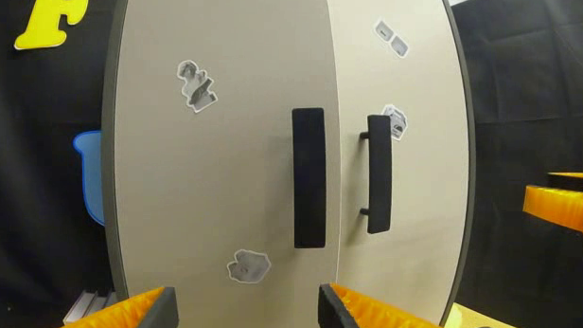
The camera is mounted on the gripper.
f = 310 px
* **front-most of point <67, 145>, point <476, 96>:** point <67, 145>
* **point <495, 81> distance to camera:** 101 cm
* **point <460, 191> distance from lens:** 43 cm
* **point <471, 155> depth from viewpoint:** 43 cm
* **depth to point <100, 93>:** 71 cm
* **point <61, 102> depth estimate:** 65 cm
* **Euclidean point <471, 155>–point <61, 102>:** 97 cm
